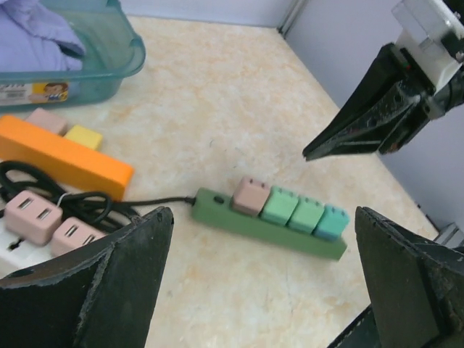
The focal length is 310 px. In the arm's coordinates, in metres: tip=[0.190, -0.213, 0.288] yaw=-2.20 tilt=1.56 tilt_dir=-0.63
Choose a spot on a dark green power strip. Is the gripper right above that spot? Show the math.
Dark green power strip: pixel (214, 214)
Where the gripper would land: (153, 336)
Offset right in the picture ≈ 0.042 m
Offset up in the picture ≈ 0.150 m
Picture right, in the arm's axes = (cos(yaw), sin(yaw)) = (cos(-2.20), sin(-2.20)) = (-0.589, -0.808)
Picture up, in the arm's axes = (-sin(yaw), cos(yaw)) = (0.808, -0.589)
Move = offset right × picture right + offset up × picture up = 0.042 × (-0.589, -0.808) + 0.150 × (0.808, -0.589) = (0.096, -0.122) m
New position = tip + move = (0.190, -0.213) + (0.096, -0.122) = (0.286, -0.335) m
Distance to move = √(0.096² + (-0.122)²) = 0.155 m
Lined up (within 0.02 m)? 0.155 ≥ 0.02, so no
